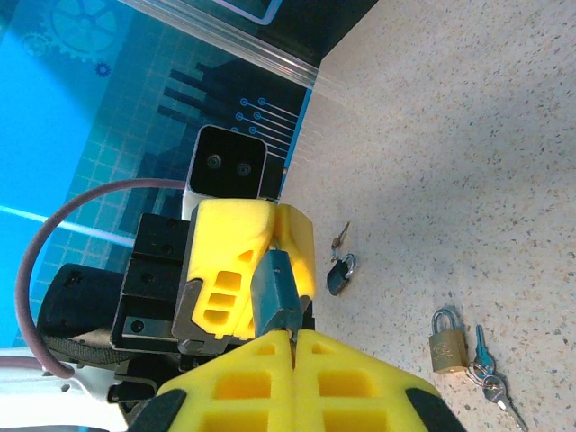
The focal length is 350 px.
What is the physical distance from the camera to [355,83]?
563 mm

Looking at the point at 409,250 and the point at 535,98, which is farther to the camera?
the point at 409,250

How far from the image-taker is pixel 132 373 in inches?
9.99

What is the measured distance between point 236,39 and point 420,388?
2.810ft

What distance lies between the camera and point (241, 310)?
0.142 meters

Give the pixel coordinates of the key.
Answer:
(290,331)

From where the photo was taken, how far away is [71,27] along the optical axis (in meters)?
0.707

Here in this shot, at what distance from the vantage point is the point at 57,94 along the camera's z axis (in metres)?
0.697

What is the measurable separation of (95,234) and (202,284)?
0.689 m

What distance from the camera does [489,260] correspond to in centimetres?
23.7

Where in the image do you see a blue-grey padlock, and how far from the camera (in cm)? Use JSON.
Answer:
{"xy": [277, 290], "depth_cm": 10.1}

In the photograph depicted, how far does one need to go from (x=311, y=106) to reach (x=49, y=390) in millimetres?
665

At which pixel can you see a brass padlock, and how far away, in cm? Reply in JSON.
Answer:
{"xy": [447, 340], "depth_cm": 23.7}

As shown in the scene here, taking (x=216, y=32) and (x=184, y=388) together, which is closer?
(x=184, y=388)

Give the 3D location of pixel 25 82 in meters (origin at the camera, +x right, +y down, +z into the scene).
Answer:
(-0.513, -0.268, 0.679)

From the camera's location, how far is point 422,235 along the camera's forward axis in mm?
307

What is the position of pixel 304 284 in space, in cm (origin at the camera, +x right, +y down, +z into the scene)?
(0.6, 2.5, 13.6)

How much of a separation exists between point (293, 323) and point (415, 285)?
223 millimetres

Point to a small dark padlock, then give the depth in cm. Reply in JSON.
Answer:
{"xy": [337, 275], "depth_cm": 40.0}

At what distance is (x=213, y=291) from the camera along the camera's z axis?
0.133 metres

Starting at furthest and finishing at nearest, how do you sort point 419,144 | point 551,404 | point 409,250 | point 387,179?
point 387,179
point 419,144
point 409,250
point 551,404
